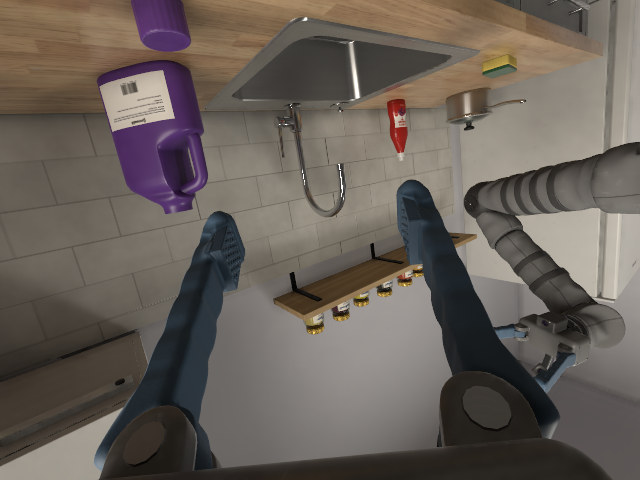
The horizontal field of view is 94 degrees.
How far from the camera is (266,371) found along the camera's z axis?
105.9 centimetres

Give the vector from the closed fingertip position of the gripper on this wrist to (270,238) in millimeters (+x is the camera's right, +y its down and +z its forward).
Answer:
(-166, 6, 840)

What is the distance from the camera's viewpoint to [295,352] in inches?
44.26

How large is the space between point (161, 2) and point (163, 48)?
0.179 feet

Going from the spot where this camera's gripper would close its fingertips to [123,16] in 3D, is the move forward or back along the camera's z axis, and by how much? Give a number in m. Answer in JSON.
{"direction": "forward", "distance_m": 0.192}

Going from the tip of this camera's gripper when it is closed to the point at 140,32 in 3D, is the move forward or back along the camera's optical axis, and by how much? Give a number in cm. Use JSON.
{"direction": "forward", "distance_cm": 17.0}

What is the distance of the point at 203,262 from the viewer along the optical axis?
5.49 inches

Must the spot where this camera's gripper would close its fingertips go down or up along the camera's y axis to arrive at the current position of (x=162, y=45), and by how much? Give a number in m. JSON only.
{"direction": "up", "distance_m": 0.231}

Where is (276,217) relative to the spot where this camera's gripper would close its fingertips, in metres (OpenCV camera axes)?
(-0.146, -0.066, 0.847)

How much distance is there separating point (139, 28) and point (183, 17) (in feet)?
0.168

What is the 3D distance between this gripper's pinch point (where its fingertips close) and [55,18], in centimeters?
43.3

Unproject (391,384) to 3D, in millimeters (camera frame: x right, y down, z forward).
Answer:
(351, 708, 1473)

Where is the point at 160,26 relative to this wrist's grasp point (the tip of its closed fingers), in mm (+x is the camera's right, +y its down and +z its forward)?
(-178, -230, 163)

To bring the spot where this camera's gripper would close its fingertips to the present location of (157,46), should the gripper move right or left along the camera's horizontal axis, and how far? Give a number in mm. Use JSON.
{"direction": "left", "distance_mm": 200}

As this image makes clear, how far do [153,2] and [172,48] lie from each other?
0.178 feet

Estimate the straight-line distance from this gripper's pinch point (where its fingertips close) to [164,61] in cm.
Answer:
49.9

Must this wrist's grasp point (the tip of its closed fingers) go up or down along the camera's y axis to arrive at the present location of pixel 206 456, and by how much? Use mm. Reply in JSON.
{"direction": "down", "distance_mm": 67}

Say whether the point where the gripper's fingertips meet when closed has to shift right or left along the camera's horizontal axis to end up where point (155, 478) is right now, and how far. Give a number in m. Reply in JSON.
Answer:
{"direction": "left", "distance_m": 0.028}

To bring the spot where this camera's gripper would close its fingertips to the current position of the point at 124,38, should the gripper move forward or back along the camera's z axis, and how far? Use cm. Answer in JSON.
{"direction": "forward", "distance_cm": 24.2}

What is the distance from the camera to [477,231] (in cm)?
167.7
